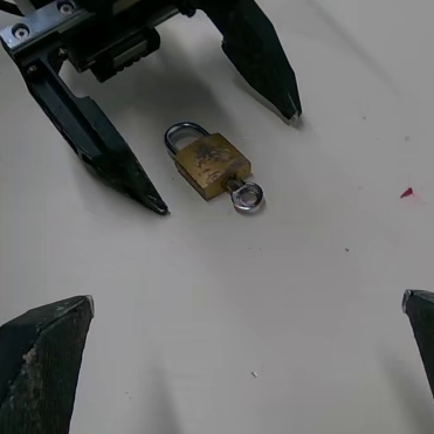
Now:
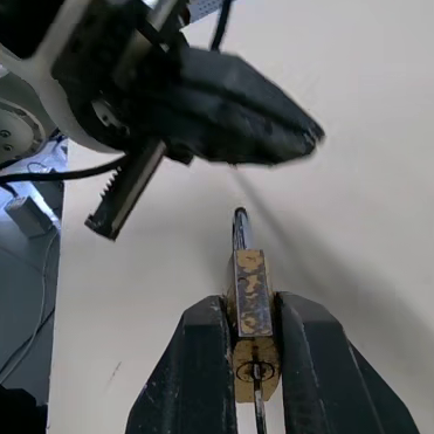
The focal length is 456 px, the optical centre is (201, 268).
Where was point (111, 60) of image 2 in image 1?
out of view
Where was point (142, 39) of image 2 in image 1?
out of view
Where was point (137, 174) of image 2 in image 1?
moved
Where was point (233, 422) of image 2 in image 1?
on the gripper
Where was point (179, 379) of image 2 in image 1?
on the gripper
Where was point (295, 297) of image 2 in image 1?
on the gripper
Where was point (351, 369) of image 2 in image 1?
on the gripper
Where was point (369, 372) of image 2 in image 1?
on the gripper
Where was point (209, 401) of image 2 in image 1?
on the gripper
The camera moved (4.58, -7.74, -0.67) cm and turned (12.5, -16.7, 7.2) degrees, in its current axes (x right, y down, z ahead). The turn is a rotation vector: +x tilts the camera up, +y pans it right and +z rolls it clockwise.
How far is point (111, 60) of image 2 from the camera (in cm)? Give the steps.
Same point in image 1: out of view, so can't triangulate
Depth ≈ 14.9 cm
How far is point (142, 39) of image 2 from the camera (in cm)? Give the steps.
Same point in image 1: out of view, so can't triangulate
Depth ≈ 14.9 cm
